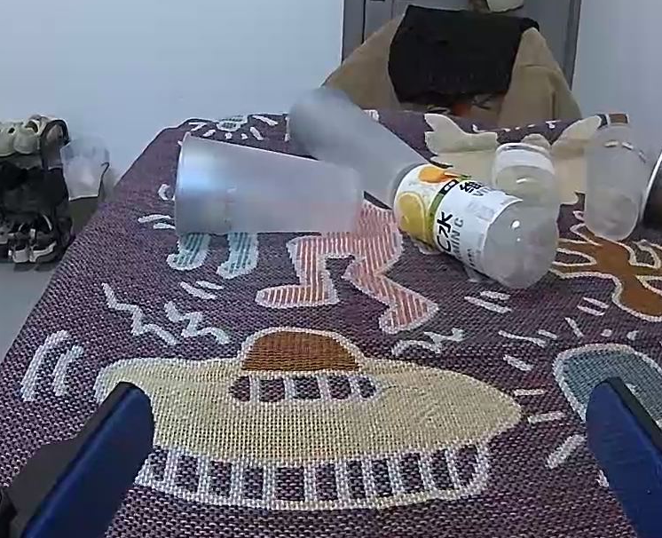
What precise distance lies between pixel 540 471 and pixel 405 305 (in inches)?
6.17

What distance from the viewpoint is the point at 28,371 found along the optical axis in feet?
0.881

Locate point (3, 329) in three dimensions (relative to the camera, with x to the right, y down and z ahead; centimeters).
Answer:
(-105.5, 20.9, 152.1)

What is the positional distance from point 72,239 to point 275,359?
182.6cm

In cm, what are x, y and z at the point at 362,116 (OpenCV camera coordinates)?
(3.3, -16.2, 56.7)

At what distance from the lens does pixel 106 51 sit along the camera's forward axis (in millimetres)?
1721

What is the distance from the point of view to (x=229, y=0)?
168.3 cm

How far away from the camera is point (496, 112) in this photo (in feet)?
3.576

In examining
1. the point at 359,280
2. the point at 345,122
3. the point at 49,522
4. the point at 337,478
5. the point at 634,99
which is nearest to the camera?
the point at 49,522

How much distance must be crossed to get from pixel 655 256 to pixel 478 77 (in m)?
0.774

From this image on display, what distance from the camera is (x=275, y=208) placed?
445 millimetres

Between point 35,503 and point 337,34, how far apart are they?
74.92 inches

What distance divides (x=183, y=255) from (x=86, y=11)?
1.680 m

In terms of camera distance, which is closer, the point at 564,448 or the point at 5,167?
the point at 564,448

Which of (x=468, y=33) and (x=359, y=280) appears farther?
(x=468, y=33)

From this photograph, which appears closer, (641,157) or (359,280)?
(359,280)

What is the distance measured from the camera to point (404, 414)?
0.283m

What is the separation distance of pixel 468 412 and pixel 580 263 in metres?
0.214

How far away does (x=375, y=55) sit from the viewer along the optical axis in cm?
119.1

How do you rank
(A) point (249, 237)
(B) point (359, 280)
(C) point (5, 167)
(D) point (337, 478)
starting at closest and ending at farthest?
(D) point (337, 478)
(B) point (359, 280)
(A) point (249, 237)
(C) point (5, 167)

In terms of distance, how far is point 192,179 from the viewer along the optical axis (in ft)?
1.351

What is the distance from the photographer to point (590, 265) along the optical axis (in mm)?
419

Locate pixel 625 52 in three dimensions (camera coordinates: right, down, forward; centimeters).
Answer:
(96.8, -70.7, 151.3)
